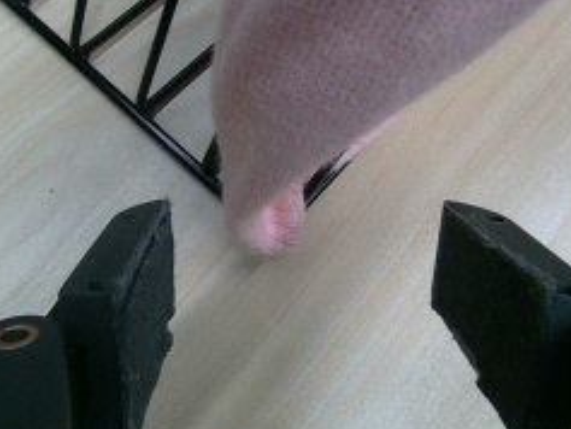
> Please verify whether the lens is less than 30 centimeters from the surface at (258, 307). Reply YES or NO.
YES
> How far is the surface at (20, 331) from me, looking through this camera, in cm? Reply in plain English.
That's 6.7 centimeters.
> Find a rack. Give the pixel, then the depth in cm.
(112, 37), 18.8 centimeters
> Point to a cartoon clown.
This photo doesn't show any cartoon clown.
